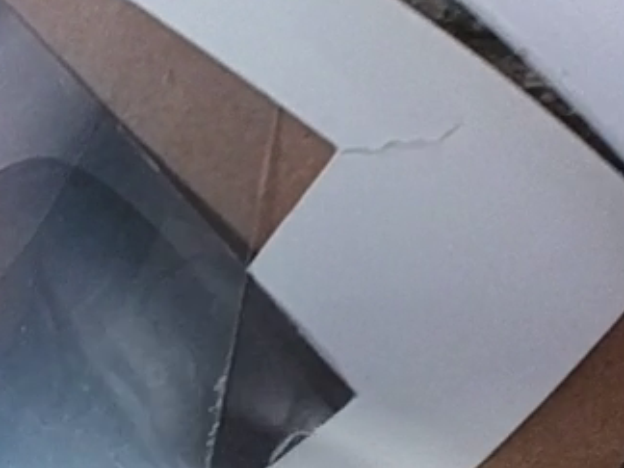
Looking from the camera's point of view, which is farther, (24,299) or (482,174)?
(24,299)

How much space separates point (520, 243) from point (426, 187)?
0.055ft

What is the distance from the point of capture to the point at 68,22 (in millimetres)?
114

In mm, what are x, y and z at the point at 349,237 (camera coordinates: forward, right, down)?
(105, 6, 1)

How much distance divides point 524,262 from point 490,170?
0.049 ft

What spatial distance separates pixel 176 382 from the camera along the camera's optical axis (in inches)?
4.64

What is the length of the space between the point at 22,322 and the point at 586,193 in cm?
10.9

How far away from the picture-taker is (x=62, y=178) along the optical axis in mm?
119

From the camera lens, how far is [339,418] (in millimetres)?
110

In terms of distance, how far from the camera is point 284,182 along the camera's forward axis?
0.350ft

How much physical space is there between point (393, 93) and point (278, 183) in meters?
0.024

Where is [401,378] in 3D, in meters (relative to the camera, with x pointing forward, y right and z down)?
(0.105, 0.015, 0.023)

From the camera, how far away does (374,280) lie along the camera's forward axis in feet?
0.343

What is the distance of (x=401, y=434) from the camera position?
0.350 feet

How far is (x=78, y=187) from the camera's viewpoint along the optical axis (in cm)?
11.8

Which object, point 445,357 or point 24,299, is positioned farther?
point 24,299

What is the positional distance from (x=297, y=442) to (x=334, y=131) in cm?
5.3

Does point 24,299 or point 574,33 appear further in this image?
point 24,299

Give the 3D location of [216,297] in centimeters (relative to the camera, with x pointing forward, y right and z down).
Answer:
(11.3, -1.6, 1.1)

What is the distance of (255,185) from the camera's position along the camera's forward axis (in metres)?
0.108
